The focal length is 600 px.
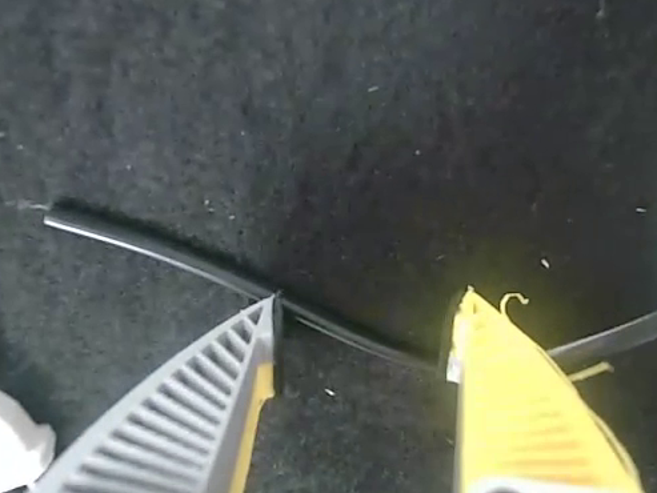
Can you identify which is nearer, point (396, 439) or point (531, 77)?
point (531, 77)

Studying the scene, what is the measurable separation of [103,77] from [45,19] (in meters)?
0.014

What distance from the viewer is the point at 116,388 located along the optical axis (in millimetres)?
140

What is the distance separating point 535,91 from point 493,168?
0.017 meters

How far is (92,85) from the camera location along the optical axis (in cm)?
11.8

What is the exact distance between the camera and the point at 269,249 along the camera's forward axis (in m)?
0.128

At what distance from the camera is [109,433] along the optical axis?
8.8cm

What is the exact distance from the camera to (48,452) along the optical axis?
142mm

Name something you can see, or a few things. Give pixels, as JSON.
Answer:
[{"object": "black cord", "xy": [173, 252]}]

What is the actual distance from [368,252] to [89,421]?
0.076 meters

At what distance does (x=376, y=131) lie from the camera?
119 mm

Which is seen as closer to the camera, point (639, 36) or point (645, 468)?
point (639, 36)

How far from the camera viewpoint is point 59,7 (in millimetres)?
113

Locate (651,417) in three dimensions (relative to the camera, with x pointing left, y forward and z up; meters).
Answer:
(-0.075, 0.140, -0.040)

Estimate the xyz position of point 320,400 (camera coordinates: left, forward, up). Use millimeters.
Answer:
(2, 140, -35)

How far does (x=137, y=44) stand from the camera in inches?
4.52

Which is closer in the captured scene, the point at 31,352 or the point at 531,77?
the point at 531,77

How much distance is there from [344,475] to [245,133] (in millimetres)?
84
